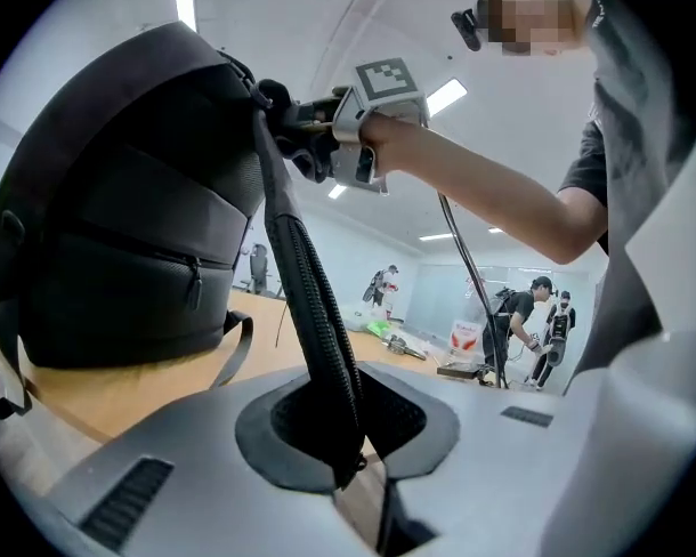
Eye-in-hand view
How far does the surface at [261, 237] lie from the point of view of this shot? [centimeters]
About 413.8 centimeters.
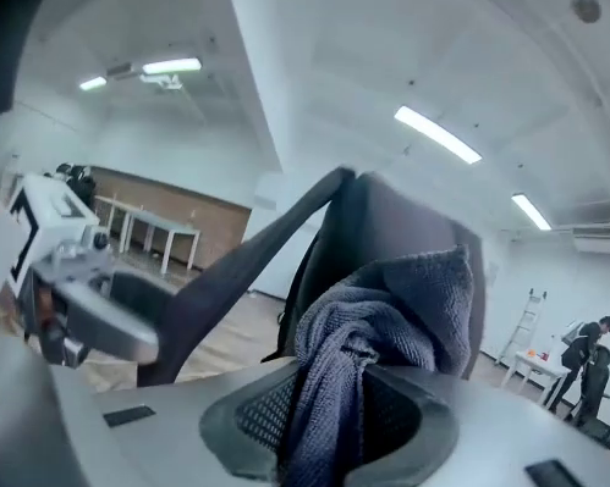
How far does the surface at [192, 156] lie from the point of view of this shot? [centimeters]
About 324.5 centimeters.
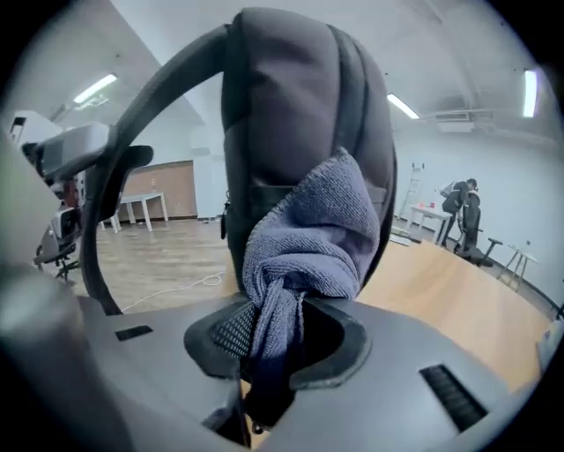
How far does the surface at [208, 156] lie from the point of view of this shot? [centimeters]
About 252.1 centimeters.
